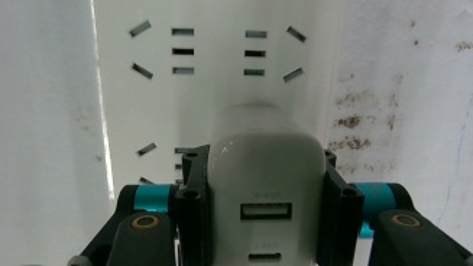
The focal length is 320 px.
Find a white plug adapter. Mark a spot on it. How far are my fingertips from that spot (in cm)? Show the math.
Where the fingertips would meet: at (249, 191), depth ≈ 11.2 cm
White plug adapter: at (266, 158), depth ≈ 8.5 cm
Forward = object depth - fingertip depth = 8.5 - 11.2 = -2.7 cm
Right of the fingertips ≈ 0.2 cm
Down from the fingertips ≈ -1.1 cm
Distance = √(forward² + right² + down²) = √((-2.7)² + 0.2² + (-1.1)²) = 2.9 cm
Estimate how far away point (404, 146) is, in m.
0.160
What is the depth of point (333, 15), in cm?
13.1
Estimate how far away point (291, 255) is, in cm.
9.2
